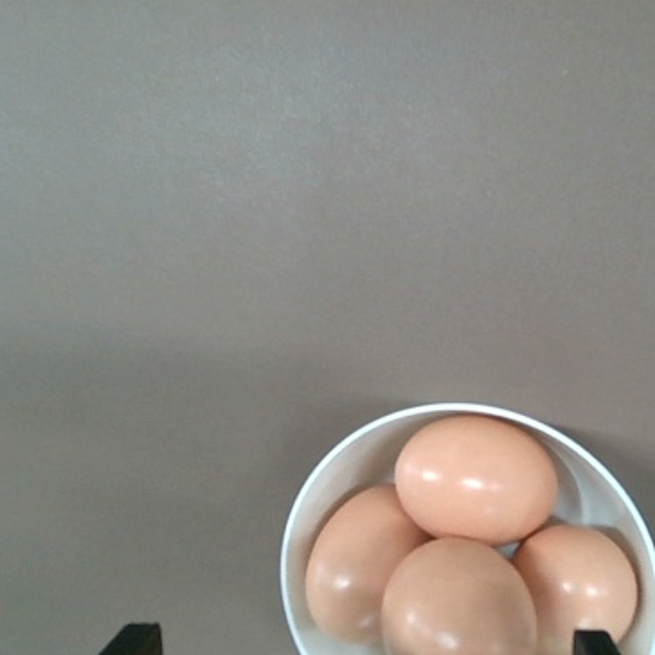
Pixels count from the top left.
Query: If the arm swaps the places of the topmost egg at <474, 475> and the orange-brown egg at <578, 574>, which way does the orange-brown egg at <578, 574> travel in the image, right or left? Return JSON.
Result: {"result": "left"}
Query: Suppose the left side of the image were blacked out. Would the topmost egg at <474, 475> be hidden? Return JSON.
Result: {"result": "no"}
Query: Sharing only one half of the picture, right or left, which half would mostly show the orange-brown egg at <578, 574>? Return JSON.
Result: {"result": "right"}
